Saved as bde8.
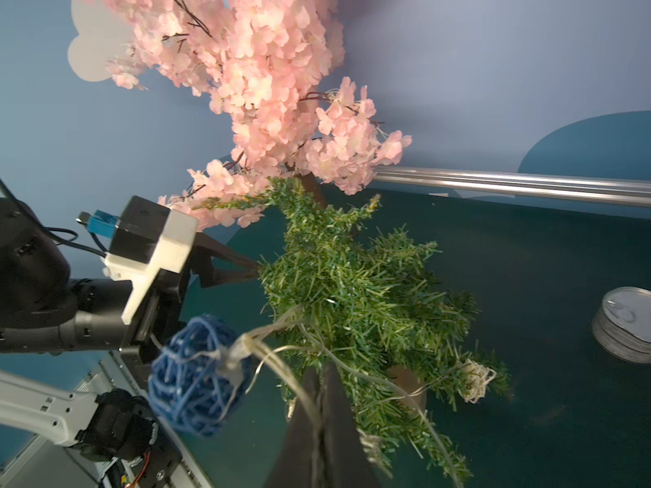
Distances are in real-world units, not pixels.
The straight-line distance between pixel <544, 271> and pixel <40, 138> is one hundred six centimetres.
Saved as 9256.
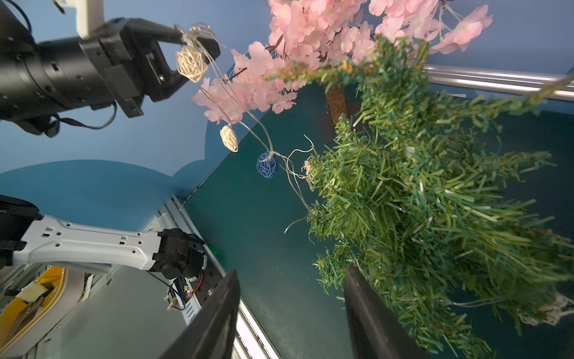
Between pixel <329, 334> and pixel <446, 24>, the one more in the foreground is pixel <446, 24>.
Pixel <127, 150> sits sixty-three centimetres from the camera.
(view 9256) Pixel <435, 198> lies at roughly fifteen centimetres from the camera.
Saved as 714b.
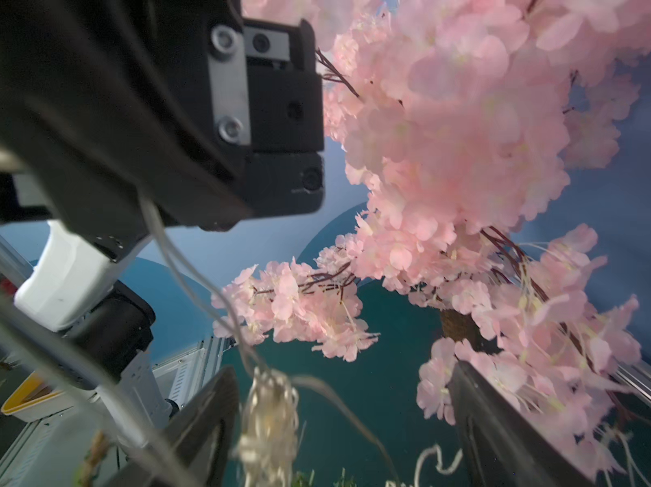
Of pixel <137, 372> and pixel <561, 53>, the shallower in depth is pixel <561, 53>.
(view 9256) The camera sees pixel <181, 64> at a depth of twenty centimetres.
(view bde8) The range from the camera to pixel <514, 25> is forty-three centimetres.
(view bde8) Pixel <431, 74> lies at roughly fifty-five centimetres from the camera.
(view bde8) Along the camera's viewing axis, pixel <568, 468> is thirty-six centimetres out.
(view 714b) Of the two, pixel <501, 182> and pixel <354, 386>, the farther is pixel <354, 386>.
